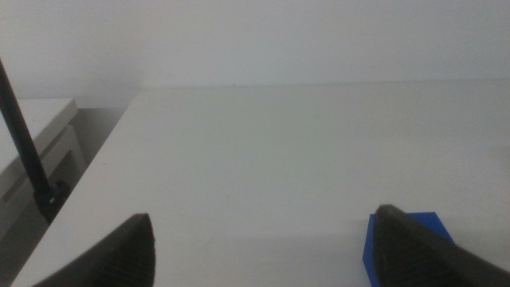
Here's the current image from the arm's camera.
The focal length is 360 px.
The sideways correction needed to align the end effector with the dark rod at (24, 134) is 26.2 cm to the left.
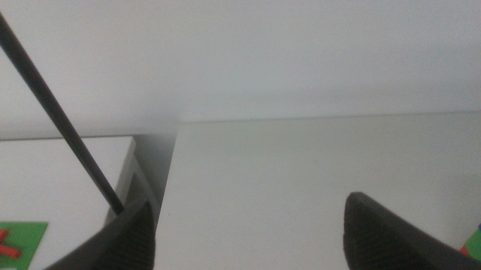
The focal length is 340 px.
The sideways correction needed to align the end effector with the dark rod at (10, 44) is 24.7 cm to the left.
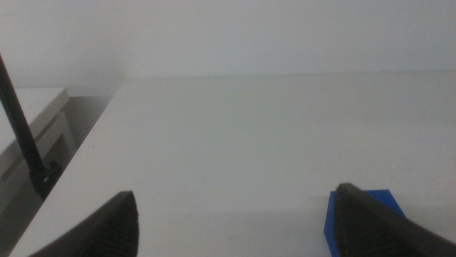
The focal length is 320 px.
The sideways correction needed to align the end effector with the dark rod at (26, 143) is 26.1 cm to the left.
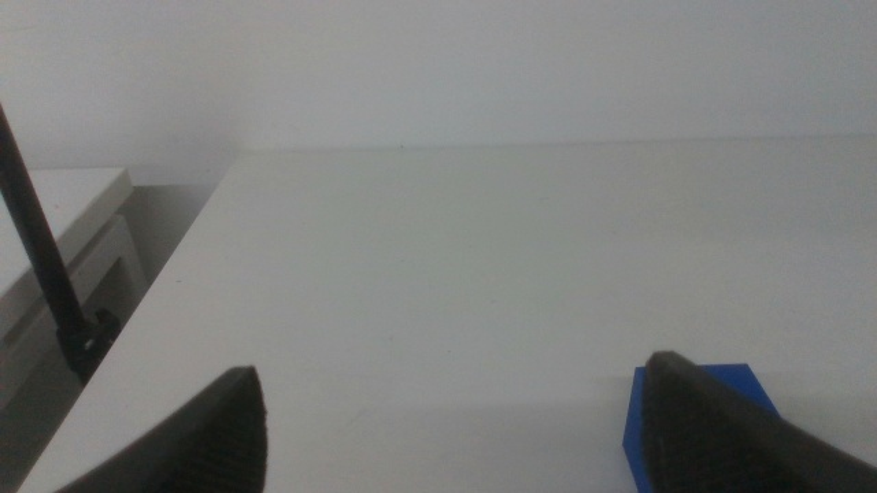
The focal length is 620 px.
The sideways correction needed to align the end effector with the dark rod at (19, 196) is 27.1 cm to the left.
